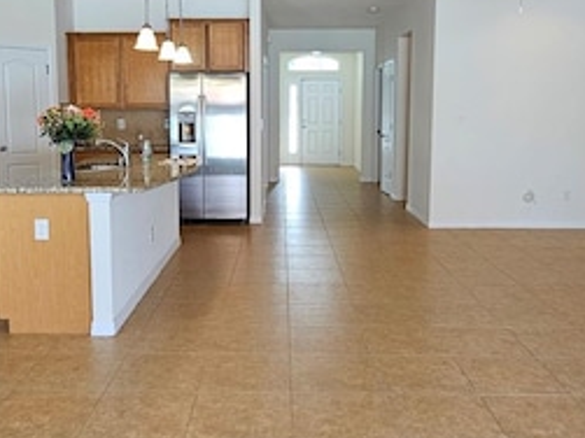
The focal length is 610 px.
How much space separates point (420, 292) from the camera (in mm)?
4331

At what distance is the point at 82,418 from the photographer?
2.59 m

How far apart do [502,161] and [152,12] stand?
4.24m

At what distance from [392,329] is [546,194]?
3.79m

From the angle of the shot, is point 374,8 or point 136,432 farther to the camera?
point 374,8

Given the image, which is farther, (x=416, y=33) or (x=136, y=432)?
(x=416, y=33)

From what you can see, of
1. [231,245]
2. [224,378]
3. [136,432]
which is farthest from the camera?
[231,245]

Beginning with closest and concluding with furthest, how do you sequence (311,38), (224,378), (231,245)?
(224,378) → (231,245) → (311,38)

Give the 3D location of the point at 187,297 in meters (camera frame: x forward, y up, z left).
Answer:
(4.17, -0.52, 0.72)

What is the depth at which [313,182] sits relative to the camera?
1063cm

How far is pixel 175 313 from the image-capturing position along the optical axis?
151 inches

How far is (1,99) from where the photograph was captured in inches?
241

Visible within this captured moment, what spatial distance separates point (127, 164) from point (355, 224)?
10.5 feet

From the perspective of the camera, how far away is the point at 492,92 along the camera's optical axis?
252 inches

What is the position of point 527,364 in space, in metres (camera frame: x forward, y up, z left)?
(3.17, -0.72, -1.18)

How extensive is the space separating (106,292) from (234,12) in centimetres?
439

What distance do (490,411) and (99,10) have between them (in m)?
6.08

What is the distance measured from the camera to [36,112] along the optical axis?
6346 mm

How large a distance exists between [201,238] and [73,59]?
2613 millimetres

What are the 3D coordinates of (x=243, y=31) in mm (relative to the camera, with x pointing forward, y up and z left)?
(6594, 2098, 554)

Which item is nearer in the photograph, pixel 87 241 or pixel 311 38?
pixel 87 241

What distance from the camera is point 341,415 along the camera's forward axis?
8.63 ft

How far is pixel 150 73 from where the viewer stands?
6.71 meters
